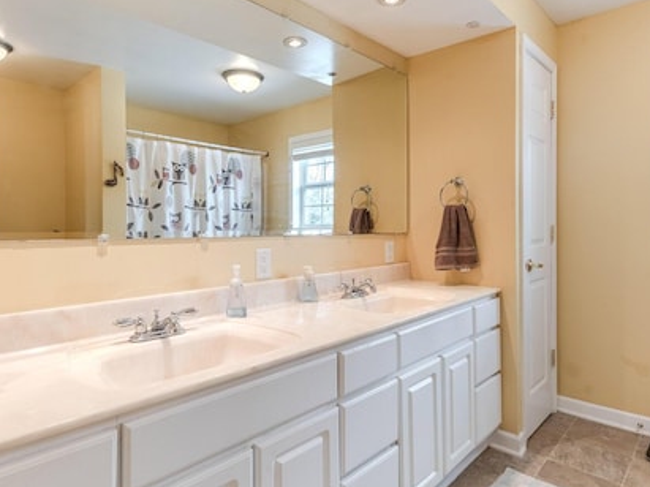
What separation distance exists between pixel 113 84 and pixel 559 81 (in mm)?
2493

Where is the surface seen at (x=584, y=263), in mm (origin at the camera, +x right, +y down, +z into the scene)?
(1581, 117, 2537)

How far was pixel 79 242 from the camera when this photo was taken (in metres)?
1.36

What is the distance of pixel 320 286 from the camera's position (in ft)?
6.71

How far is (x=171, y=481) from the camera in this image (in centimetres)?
93

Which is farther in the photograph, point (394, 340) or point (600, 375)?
point (600, 375)

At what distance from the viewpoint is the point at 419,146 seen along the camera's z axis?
2.49m

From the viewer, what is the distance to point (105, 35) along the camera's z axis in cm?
140

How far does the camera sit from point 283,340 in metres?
1.32

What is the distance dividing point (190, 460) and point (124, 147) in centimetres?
104

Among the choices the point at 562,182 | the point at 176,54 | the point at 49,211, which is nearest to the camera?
the point at 49,211

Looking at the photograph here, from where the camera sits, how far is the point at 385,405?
1.47 meters

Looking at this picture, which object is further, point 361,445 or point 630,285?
point 630,285

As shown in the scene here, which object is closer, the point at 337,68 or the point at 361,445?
the point at 361,445

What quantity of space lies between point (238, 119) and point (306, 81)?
438 millimetres

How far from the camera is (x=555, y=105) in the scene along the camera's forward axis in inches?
101

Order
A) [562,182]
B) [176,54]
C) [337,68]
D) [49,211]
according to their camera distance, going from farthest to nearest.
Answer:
1. [562,182]
2. [337,68]
3. [176,54]
4. [49,211]

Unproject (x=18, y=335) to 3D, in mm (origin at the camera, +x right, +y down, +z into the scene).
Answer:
(-821, 247, 1191)

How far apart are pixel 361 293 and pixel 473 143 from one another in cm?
101

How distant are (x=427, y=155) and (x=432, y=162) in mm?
50

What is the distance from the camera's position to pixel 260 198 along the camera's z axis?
190cm

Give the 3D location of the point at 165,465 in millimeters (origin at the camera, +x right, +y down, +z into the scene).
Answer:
(-329, 460, 915)

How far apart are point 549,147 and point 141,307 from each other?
2.36 meters
